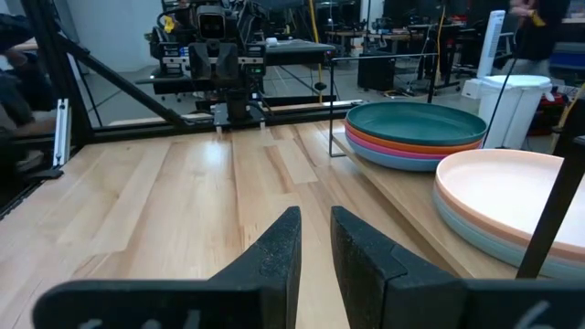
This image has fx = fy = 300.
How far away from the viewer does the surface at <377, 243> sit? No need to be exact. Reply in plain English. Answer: As far as I can tell, the surface at <377, 243> is 7 centimetres from the camera.
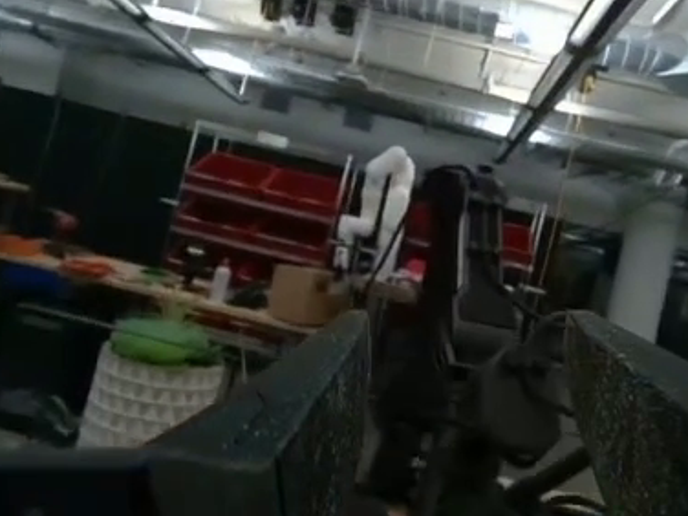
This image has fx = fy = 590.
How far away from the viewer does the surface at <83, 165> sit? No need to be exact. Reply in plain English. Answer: As far as I can tell, the surface at <83, 165> is 412 centimetres from the camera.
